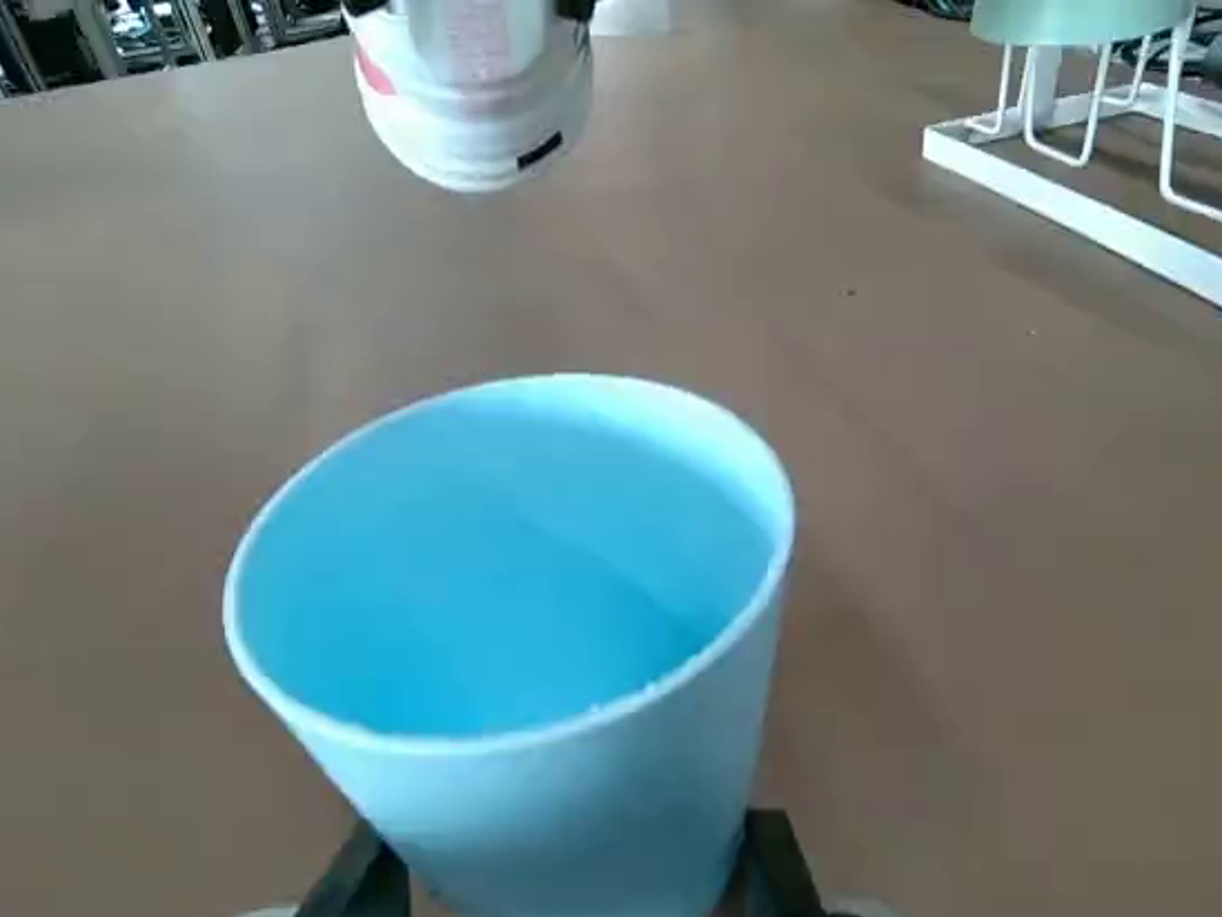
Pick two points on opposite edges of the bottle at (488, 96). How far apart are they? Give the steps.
Real size ≈ 6.3 cm
Edge pixels: (361, 96), (590, 96)
Apparent size = 590 - 361 = 229 px
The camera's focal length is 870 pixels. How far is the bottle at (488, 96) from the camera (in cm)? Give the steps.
Depth = focal length · real size / apparent size = 870 · 6.3 / 229 = 23.9 cm
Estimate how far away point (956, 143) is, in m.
0.432
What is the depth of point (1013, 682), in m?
0.189
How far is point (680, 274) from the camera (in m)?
0.378
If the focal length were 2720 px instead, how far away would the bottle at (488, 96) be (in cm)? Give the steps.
Depth = focal length · real size / apparent size = 2720 · 6.3 / 229 = 74.8 cm
